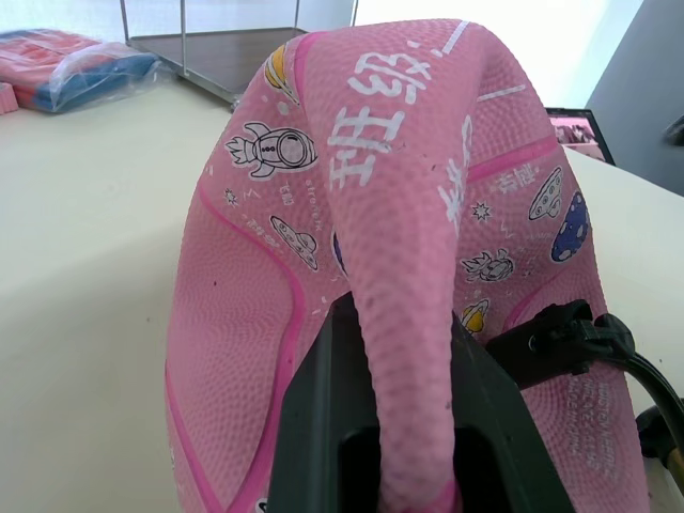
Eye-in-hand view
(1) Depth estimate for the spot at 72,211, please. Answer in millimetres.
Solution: About 260 millimetres
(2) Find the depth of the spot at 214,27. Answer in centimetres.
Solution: About 57.2 centimetres
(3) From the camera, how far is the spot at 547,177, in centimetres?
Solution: About 11.2 centimetres
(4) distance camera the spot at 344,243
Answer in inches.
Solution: About 2.5 inches
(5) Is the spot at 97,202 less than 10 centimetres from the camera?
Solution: No
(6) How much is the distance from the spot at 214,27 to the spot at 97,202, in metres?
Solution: About 0.410 metres
